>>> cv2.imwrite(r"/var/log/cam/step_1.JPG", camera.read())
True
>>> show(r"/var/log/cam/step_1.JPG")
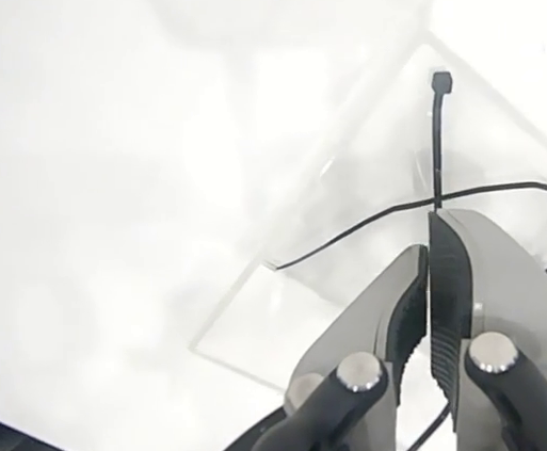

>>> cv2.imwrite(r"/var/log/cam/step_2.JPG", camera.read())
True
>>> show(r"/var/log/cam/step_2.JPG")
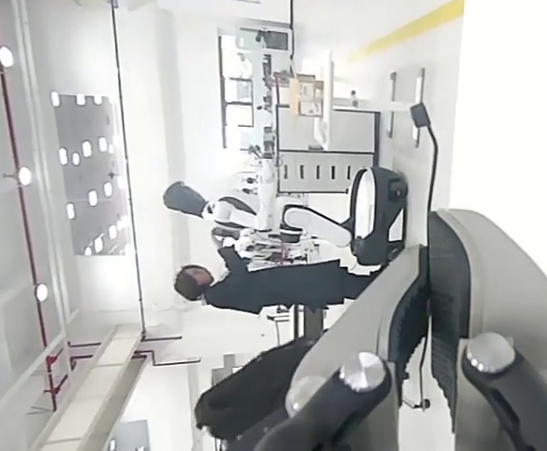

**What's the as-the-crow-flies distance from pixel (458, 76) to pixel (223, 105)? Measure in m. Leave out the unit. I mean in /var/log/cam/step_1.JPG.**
0.066

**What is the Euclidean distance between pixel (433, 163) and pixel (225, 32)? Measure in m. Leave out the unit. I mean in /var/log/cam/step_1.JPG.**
0.065

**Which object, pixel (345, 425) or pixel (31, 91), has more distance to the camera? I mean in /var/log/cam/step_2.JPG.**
pixel (31, 91)

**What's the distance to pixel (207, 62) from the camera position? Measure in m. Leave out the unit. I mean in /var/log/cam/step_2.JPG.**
6.873

